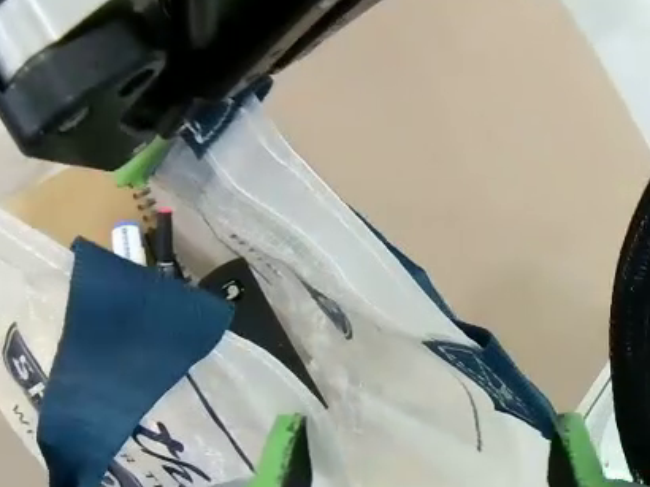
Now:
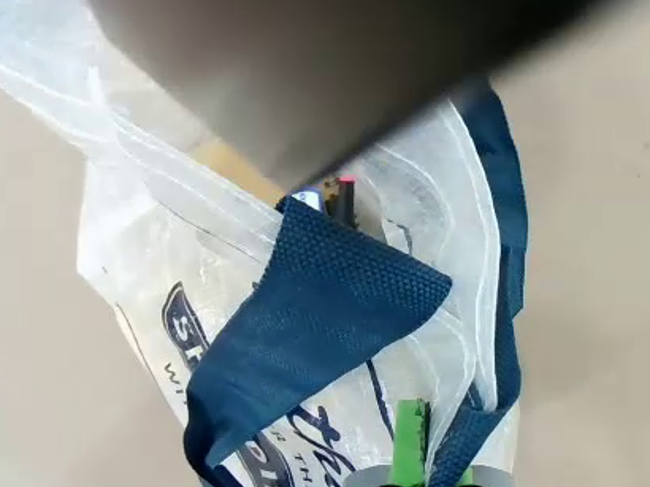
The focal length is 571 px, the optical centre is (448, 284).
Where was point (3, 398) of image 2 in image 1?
out of view
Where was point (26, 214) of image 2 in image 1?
out of view
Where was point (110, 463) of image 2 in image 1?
out of view
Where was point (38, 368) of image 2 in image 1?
out of view
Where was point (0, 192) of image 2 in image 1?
out of view
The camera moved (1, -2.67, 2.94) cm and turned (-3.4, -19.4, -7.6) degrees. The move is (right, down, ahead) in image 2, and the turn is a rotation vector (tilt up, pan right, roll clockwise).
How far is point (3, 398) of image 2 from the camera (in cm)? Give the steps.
Same point in image 1: out of view, so can't triangulate
Depth by eye: about 31.5 cm
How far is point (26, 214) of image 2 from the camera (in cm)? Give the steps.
Same point in image 1: out of view, so can't triangulate
Depth by eye: about 32.1 cm
